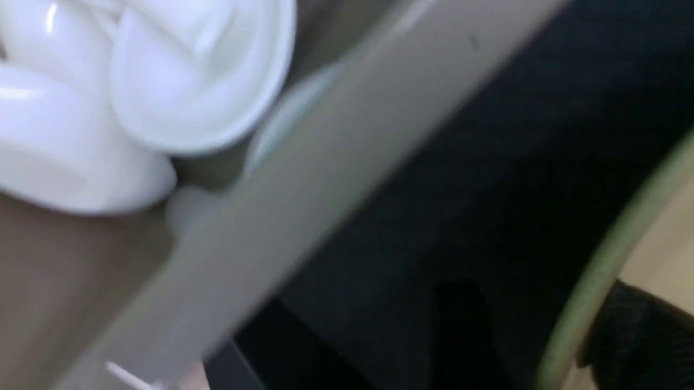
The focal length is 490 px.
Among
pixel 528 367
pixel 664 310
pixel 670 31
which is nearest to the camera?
pixel 664 310

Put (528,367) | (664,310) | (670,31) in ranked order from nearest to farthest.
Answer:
1. (664,310)
2. (670,31)
3. (528,367)

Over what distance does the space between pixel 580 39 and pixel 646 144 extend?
1.59 inches

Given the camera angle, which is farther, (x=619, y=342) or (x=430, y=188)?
(x=430, y=188)

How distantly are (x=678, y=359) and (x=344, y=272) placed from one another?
4.33 inches

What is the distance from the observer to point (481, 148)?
0.533 feet

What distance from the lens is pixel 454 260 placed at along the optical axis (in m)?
0.175

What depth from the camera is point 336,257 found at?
180mm

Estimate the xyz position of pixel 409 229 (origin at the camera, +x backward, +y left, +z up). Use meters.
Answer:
(-0.173, -0.021, -0.010)

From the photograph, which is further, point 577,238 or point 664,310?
point 577,238

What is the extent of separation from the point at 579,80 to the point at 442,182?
5.3cm

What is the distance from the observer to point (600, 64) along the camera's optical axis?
152 mm

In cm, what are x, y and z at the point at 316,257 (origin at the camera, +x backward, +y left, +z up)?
(-18.0, 1.2, -2.1)

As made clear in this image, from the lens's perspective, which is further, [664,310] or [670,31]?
[670,31]

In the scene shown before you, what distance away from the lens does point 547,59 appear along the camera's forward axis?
0.153 m

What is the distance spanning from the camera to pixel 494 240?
0.172 metres

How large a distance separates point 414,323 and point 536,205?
62mm

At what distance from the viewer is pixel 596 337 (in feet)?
0.372

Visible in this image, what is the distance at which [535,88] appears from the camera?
0.510 feet

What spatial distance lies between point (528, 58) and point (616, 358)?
0.091 meters

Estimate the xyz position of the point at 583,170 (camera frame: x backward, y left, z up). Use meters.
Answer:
(-0.162, -0.077, 0.010)

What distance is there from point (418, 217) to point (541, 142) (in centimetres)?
4.7

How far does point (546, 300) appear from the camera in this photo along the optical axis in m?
0.175
